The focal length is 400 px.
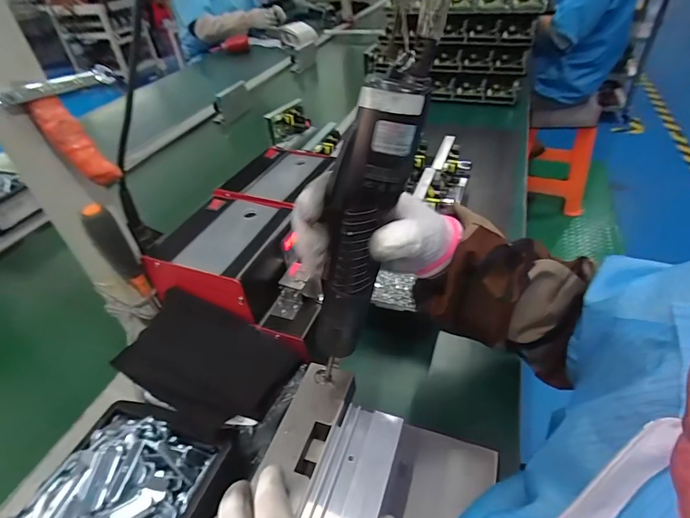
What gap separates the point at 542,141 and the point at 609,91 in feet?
2.148

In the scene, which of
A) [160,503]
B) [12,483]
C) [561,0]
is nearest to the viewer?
[160,503]

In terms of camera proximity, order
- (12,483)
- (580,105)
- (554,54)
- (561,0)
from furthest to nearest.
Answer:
(580,105)
(554,54)
(561,0)
(12,483)

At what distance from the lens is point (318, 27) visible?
6.047 ft

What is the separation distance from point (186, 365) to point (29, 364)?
2.406 ft

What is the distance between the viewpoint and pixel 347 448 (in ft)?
0.960

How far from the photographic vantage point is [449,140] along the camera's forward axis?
2.235ft

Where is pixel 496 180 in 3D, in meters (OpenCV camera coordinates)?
(0.456, -0.238, 1.195)

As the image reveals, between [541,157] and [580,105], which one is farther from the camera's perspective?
[541,157]

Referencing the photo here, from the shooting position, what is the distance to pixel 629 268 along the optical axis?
0.315 meters

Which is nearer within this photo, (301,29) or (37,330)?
(37,330)

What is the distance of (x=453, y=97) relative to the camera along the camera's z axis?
98.3cm

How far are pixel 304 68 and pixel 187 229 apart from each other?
46.53 inches

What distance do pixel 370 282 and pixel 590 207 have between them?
1729mm

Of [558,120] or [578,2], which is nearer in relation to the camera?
[578,2]

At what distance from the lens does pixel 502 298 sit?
31.7 centimetres

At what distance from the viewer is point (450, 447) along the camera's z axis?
1.154 feet

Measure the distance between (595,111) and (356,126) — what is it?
5.071 feet

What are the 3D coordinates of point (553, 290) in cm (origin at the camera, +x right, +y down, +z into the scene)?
(17.6, 2.7, 33.4)

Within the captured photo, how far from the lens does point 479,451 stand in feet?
1.146

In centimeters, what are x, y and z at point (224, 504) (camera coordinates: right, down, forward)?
(-7.8, 15.9, 25.6)

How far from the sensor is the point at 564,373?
14.47 inches
